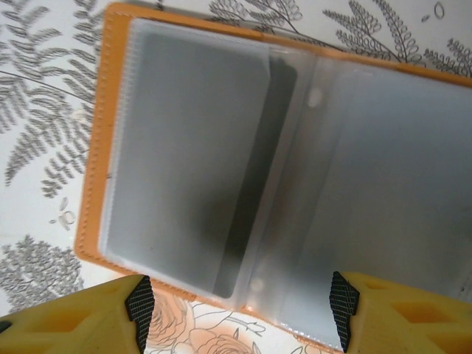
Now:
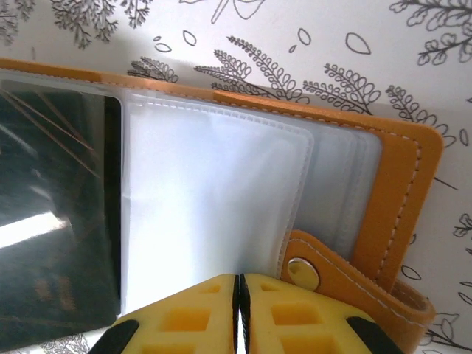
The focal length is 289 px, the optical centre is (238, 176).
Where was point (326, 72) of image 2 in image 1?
[448, 46]
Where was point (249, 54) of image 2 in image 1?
[383, 13]
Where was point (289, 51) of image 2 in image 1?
[421, 20]
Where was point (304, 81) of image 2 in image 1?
[427, 49]
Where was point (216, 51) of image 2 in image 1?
[351, 2]
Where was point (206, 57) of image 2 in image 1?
[339, 4]
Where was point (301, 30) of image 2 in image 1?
[438, 4]
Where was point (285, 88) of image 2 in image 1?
[407, 51]
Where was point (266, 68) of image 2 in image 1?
[395, 29]
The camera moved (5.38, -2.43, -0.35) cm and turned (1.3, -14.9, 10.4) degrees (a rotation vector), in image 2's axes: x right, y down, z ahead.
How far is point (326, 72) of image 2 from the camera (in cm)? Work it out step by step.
In image 1: (448, 46)
Lens distortion: small
With the camera's turn undone = (448, 46) rotated by (-1.3, 14.9, -10.4) degrees = (551, -31)
Shift in x = 551 - 326 = 225 px
Pixels from centre = 551 - 238 = 313 px
Depth = (focal length * move right - pixels from centre * move ahead) / shift = (289 * 5.38 - 313 * (-0.35)) / 225 = (1554.82 - (-109.55)) / 225 = 1664.37 / 225 = 7.4 cm
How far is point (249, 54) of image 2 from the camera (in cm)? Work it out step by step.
In image 1: (383, 13)
Lens distortion: small
With the camera's turn undone = (383, 13) rotated by (-1.3, 14.9, -10.4) degrees = (450, -40)
Shift in x = 450 - 249 = 201 px
Pixels from centre = 450 - 238 = 212 px
Depth = (focal length * move right - pixels from centre * move ahead) / shift = (289 * 5.38 - 212 * (-0.35)) / 201 = (1554.82 - (-74.2)) / 201 = 1629.02 / 201 = 8.1 cm
